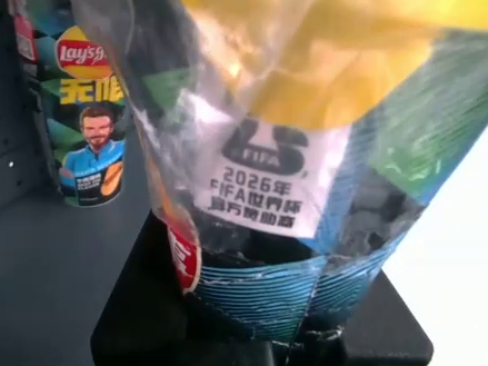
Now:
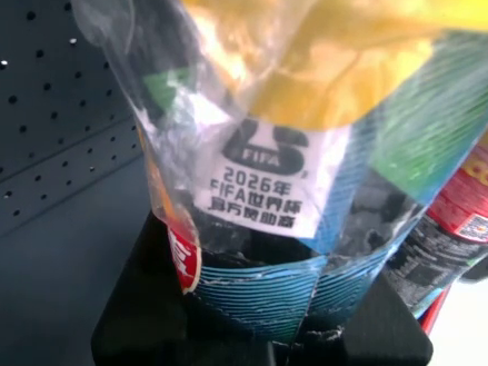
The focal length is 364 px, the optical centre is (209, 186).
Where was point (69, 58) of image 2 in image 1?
[6, 61]
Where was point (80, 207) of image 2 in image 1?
[33, 206]
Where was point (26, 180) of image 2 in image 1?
out of view
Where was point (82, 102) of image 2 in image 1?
[26, 104]
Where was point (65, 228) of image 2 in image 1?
[17, 227]
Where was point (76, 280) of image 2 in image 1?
[28, 275]
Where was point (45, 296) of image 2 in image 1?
out of view
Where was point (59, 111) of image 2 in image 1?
[1, 114]
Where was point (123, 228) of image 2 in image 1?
[76, 224]
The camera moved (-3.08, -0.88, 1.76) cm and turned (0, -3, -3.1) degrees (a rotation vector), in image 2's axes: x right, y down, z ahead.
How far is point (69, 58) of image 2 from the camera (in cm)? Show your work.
In image 1: (6, 61)
Lens distortion: small
Corrected for the turn = (6, 61) rotated by (0, 3, 3.1) degrees = (37, 54)
Disparity in x = 37 - 69 = -32 px
Pixels from centre = 37 - 209 = -172 px
Depth = (focal length * move right - pixels from centre * move ahead) / disparity = (364 * (-3.08) - (-172) * 1.76) / (-32) = (-1121.12 - (-302.72)) / (-32) = -818.4 / (-32) = 25.6 cm
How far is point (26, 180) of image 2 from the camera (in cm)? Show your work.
In image 1: out of view, so can't triangulate
Depth by eye ≈ 28.5 cm
